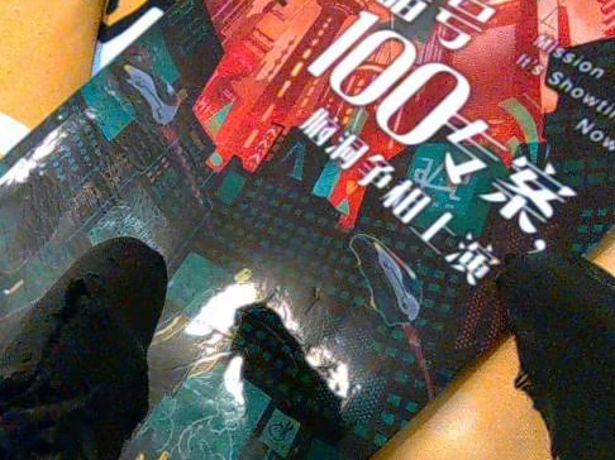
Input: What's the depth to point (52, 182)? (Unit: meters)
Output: 0.162 m.
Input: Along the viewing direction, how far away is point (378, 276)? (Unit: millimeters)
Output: 123 mm.
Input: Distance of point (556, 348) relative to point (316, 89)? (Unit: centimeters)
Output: 9.7 cm.
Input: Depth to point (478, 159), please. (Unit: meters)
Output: 0.126 m.
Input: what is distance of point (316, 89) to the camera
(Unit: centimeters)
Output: 15.0 cm.
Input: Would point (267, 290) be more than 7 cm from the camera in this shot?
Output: Yes.
